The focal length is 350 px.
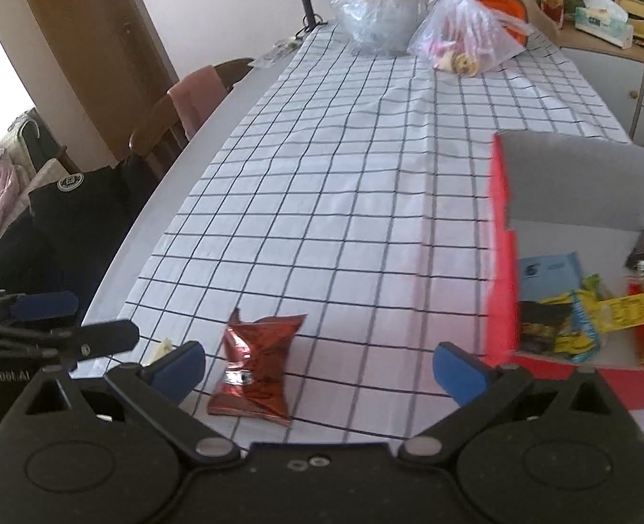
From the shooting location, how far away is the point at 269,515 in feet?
0.135

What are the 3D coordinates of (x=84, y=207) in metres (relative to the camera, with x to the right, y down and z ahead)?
(-0.561, -0.128, 0.691)

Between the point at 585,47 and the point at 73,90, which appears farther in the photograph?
the point at 73,90

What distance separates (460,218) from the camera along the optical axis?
0.362 meters

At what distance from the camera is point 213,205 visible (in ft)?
1.574

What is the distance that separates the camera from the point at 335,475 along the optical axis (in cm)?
5.0

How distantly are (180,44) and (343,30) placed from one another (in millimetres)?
760

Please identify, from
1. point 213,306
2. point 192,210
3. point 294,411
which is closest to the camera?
point 294,411

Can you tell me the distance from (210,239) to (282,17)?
0.939 m

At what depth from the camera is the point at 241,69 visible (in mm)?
867

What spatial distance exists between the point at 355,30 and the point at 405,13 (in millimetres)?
125

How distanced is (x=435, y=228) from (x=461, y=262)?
5.1 centimetres

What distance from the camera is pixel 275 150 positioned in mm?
528

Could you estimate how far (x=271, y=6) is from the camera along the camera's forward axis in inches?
36.75

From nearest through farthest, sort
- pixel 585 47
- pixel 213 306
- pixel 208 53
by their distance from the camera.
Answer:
pixel 213 306 < pixel 585 47 < pixel 208 53

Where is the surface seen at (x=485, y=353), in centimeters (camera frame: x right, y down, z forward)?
(13.6, 7.5, 26.5)

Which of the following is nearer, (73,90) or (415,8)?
(415,8)

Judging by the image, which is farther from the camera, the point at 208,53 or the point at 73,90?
the point at 73,90

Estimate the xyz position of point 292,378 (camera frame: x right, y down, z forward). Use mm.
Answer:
(-26, 102, 296)

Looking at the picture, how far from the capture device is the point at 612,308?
22.0 cm

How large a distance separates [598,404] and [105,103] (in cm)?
258.7

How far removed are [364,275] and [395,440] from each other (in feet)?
0.531

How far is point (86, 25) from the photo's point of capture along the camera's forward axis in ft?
5.063
